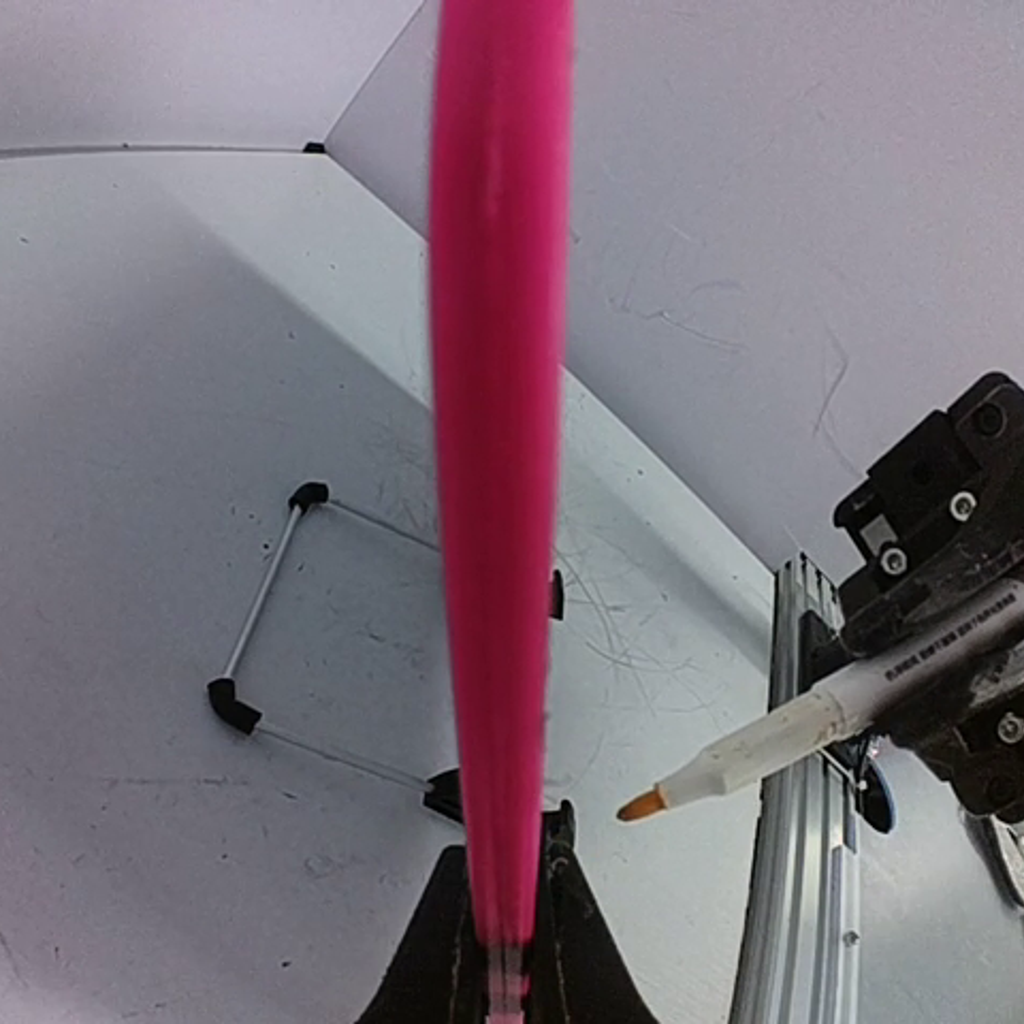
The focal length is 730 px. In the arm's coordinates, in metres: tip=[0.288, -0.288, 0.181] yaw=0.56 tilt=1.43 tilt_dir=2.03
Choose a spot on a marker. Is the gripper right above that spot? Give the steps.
Marker: at (845, 702)
Going straight down, the gripper lands at: (189, 1022)
Offset right in the image ≈ 0.032 m
Offset up in the image ≈ 0.017 m
Image right, in the arm's axes = (cos(yaw), sin(yaw)) = (cos(0.56), sin(0.56)) = (0.847, 0.531)
Image up, in the arm's axes = (-sin(yaw), cos(yaw)) = (-0.531, 0.847)
Move = offset right × image right + offset up × image up = 0.032 × (0.847, 0.531) + 0.017 × (-0.531, 0.847) = (0.018, 0.031) m
Target = tip + move = (0.288, -0.288) + (0.018, 0.031) = (0.306, -0.257) m
Length of the move = √(0.018² + 0.031²) = 0.036 m
Lined up (within 0.02 m)? 0.036 ≥ 0.02, so no
